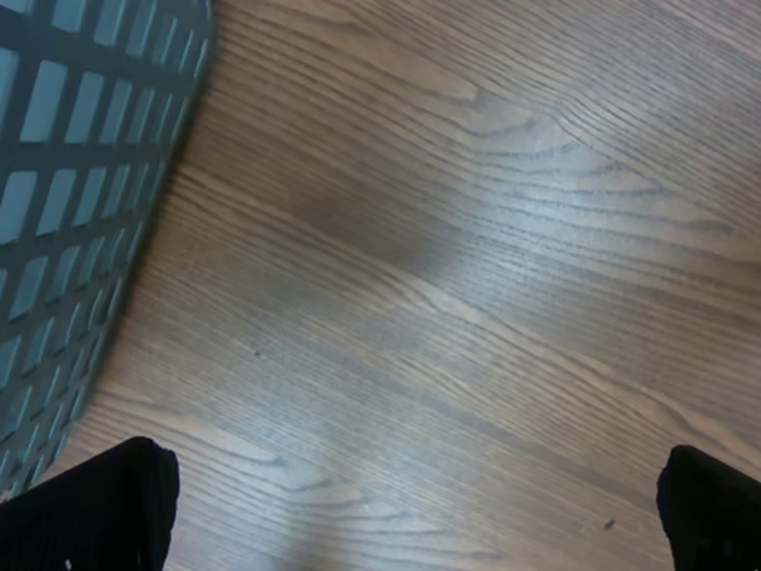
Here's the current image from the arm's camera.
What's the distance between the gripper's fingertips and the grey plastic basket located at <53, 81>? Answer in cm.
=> 16.3
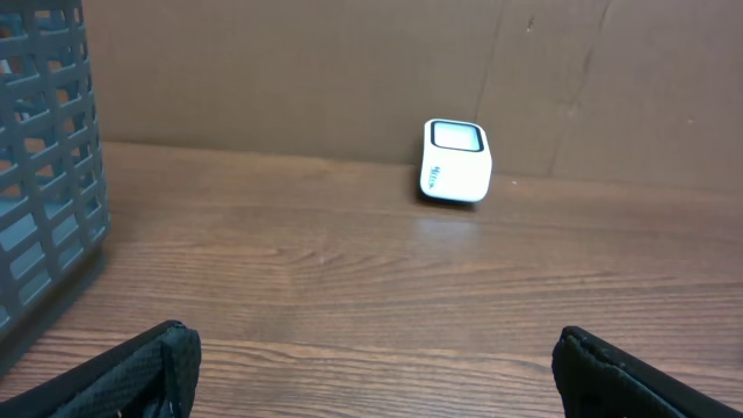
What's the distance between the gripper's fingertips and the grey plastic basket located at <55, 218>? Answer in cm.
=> 28.3
